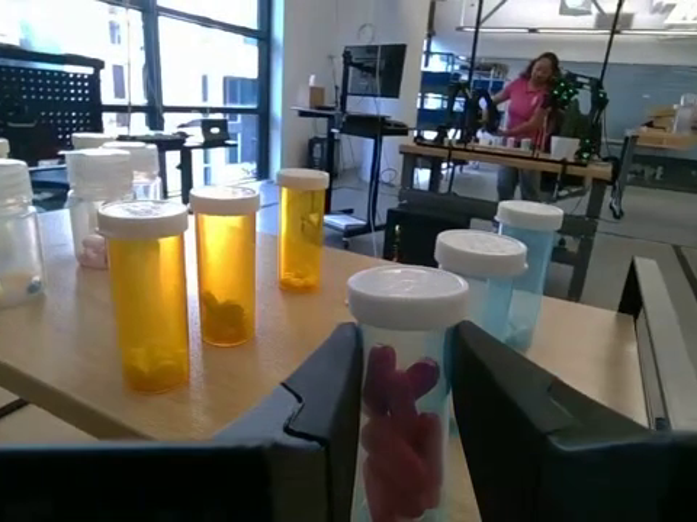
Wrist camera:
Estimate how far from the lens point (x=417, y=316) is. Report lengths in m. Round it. 0.1 m.
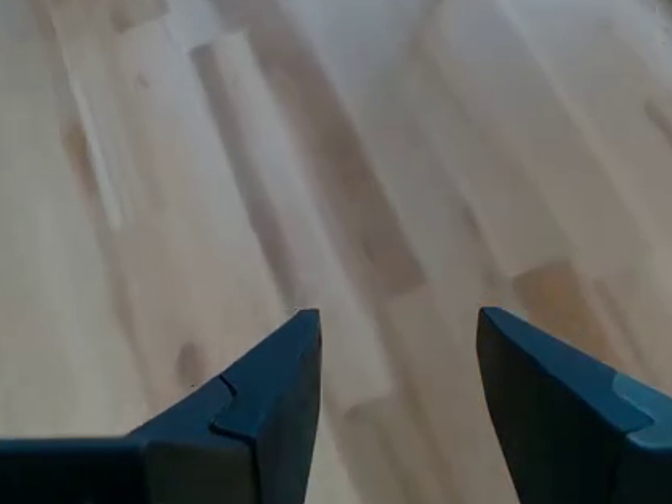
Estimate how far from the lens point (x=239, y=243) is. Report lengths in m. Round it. 0.3 m.
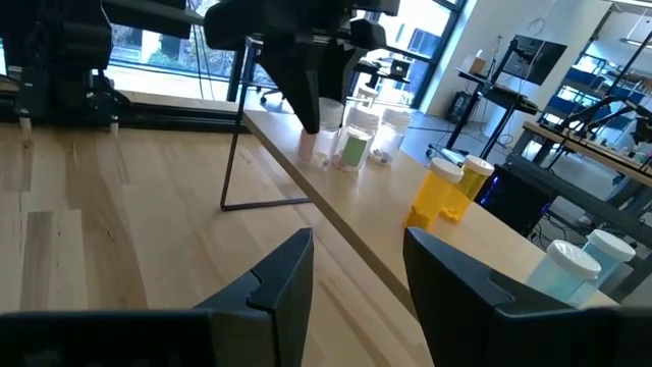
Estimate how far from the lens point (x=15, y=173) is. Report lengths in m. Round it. 0.4 m.
